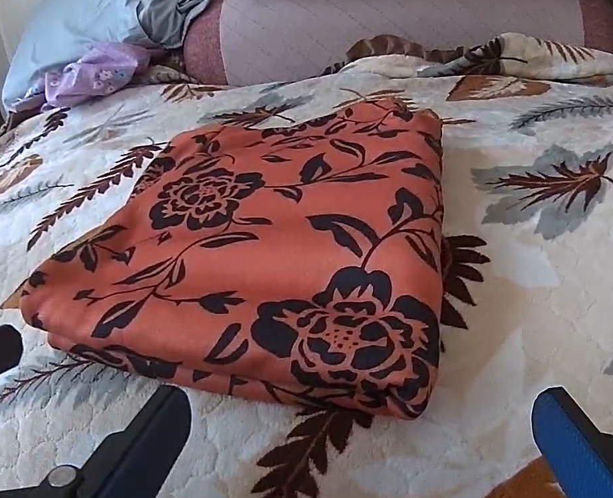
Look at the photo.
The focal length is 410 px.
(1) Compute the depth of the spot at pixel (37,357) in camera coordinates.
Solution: 23.4 cm or so.
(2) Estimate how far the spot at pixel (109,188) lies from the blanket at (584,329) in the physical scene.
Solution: About 46.0 cm, straight-line.
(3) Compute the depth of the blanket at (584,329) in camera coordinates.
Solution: Maybe 18.3 cm.
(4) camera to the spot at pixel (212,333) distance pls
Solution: 17.5 cm or so.
